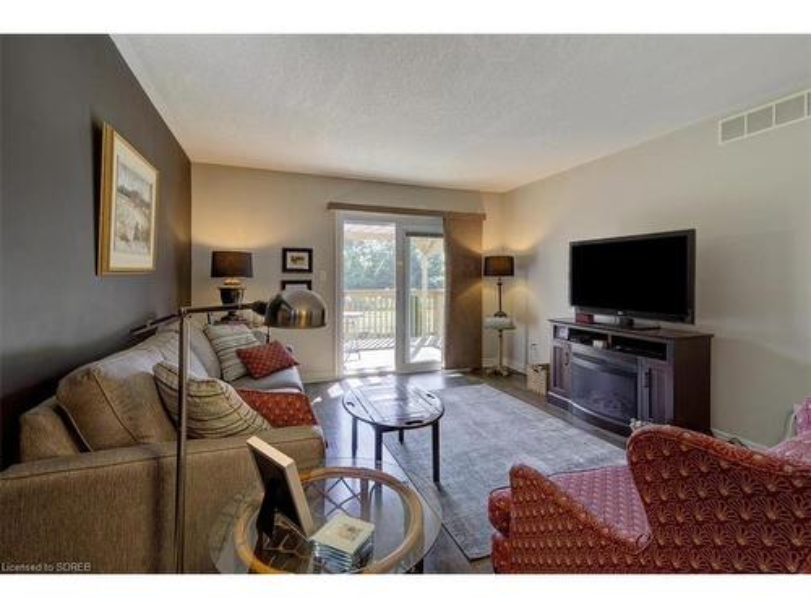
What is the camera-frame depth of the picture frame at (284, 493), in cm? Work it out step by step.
Opposite edges: (248, 438), (311, 535)
Real size parallel to the image plane: about 29.0 cm
Size in the image = sqrt((311 - 248)^2 + (535 - 438)^2) = 116 px
Focal length: about 390 px
Depth = focal length * real size / size in the image = 390 * 29.0 / 116 = 97.5 cm
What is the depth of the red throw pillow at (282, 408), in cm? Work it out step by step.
Opposite edges: (236, 390), (318, 423)
Real size parallel to the image plane: about 34.9 cm
Size in the image = sqrt((318 - 236)^2 + (423 - 390)^2) = 88 px
Depth = focal length * real size / size in the image = 390 * 34.9 / 88 = 154.7 cm
